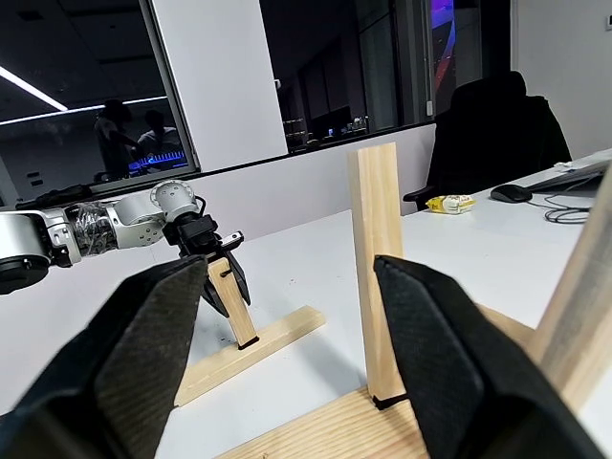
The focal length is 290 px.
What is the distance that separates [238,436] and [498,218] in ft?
2.231

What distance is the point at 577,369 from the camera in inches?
4.61

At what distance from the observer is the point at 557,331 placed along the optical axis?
0.120 metres

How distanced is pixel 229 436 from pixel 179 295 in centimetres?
25.4

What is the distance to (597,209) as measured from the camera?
0.342ft

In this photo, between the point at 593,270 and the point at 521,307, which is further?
the point at 521,307

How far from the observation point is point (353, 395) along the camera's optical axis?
0.863 ft

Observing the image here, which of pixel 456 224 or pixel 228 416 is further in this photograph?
pixel 456 224

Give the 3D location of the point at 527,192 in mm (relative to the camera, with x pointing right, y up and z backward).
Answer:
(574, 135, -725)

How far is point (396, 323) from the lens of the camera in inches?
3.29

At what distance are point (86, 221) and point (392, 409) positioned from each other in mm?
398

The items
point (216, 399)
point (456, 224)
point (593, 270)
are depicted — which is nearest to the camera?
point (593, 270)

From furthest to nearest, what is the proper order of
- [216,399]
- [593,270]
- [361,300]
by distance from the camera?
1. [216,399]
2. [361,300]
3. [593,270]

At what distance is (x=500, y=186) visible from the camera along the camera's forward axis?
779mm

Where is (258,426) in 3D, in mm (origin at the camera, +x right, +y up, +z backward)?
(-36, -171, -277)

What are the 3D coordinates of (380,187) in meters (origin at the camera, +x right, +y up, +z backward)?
(0.065, 0.046, -0.227)

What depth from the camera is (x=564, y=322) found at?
0.118 metres

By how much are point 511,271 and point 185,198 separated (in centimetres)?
48.7

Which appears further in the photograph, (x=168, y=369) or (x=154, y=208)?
(x=154, y=208)

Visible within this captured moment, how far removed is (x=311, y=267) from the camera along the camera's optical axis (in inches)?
23.82

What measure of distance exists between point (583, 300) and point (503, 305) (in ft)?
0.995

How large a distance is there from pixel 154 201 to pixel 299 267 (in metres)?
0.317

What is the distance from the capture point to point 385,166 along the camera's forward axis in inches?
8.93
